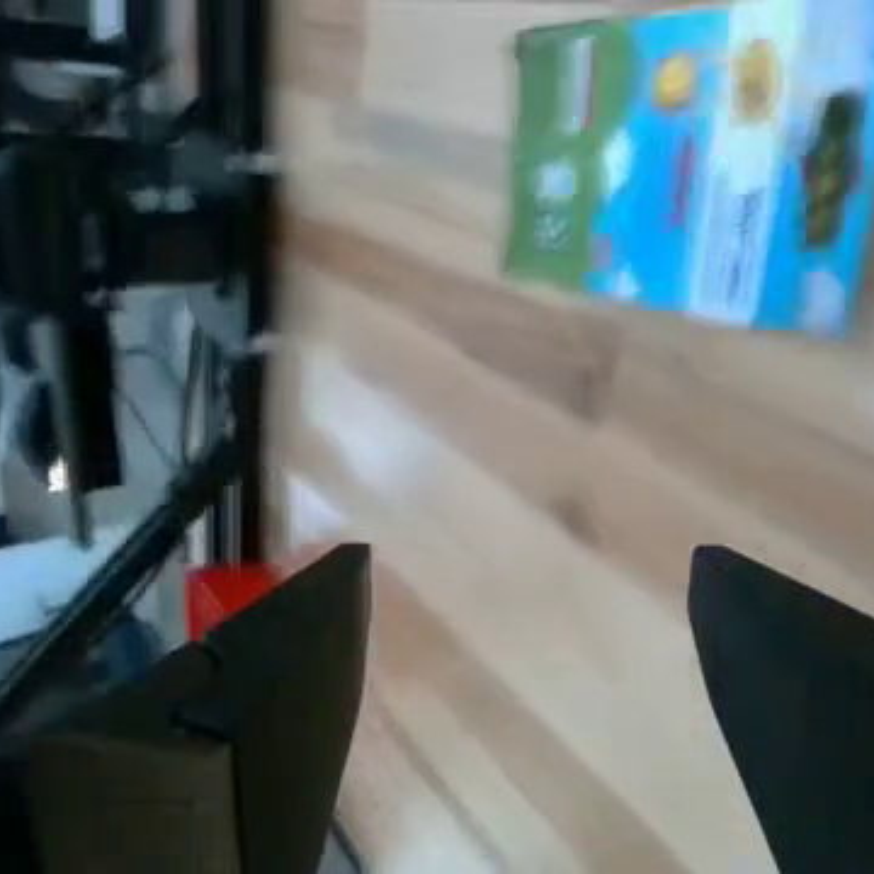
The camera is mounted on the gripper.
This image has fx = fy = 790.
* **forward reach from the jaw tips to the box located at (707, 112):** 4 inches
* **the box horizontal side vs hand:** right
